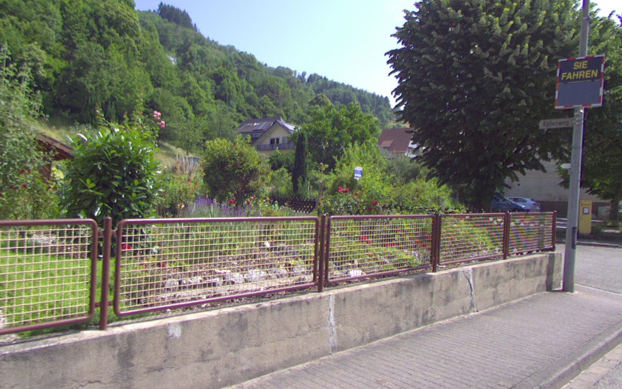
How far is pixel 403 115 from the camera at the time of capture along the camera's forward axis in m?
21.4

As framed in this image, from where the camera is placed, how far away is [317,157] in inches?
2314

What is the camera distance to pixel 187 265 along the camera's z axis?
20.3 ft

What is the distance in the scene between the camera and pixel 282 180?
33.1 metres

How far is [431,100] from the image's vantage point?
18702 mm

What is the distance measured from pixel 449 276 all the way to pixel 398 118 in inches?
669

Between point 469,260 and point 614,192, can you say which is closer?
point 469,260

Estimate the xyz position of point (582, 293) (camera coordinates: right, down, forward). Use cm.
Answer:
(427, 153, 850)

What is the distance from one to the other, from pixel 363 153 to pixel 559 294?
848 inches

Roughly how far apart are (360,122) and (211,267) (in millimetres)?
56006

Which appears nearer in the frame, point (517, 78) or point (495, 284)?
point (495, 284)

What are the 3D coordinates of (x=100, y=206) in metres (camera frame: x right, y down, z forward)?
(-2.42, 0.13, 5.36)

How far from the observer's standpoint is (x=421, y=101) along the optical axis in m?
18.8

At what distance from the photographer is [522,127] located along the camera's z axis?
18.0 metres

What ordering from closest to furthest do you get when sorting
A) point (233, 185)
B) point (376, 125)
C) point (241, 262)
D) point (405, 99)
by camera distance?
point (241, 262), point (233, 185), point (405, 99), point (376, 125)

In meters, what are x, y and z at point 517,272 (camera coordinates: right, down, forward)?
(2.90, 1.08, 7.48)

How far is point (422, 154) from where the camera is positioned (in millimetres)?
21081

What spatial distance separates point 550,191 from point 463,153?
30281 millimetres

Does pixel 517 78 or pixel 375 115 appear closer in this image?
pixel 517 78

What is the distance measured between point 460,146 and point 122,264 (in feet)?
59.3

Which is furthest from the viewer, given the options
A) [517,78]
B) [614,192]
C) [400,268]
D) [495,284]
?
[614,192]

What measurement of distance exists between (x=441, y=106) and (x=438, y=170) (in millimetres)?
3259

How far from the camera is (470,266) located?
21.2ft
